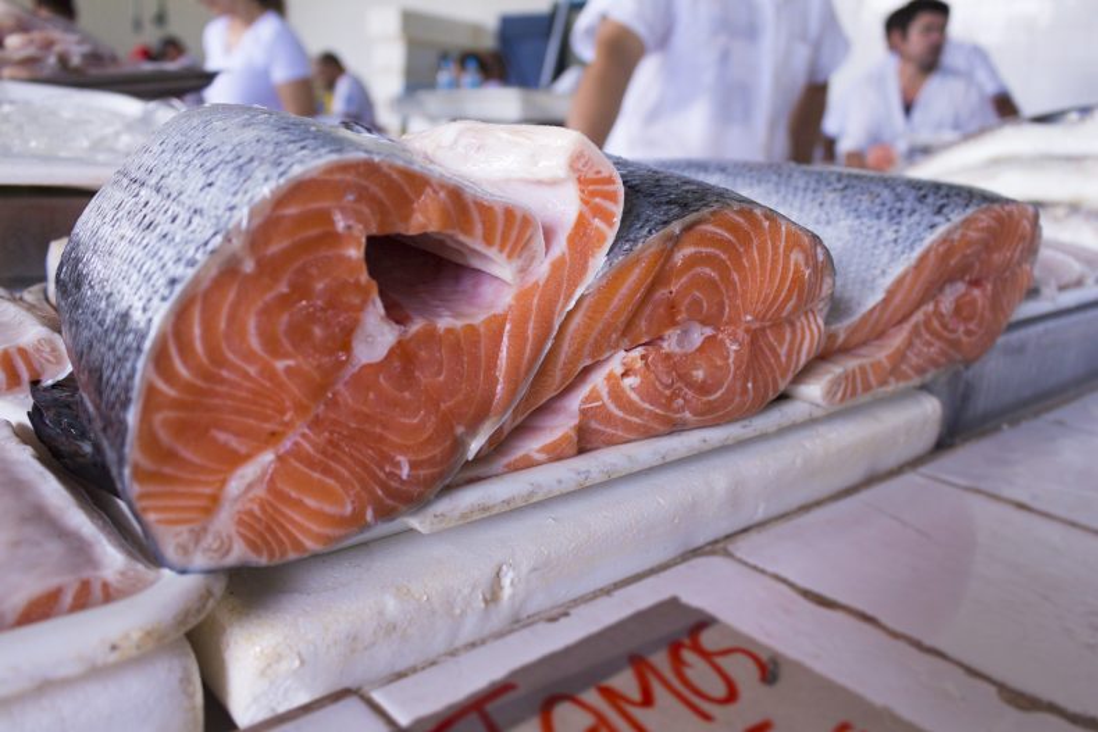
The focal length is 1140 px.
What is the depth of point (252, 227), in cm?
41.0
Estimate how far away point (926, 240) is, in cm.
67.5
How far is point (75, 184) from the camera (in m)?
0.715
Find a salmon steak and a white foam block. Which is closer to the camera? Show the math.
Salmon steak: at (318, 318), depth ≈ 43.3 cm
White foam block: at (526, 559), depth ≈ 49.9 cm
Comparison: 43.3 < 49.9
Answer: salmon steak
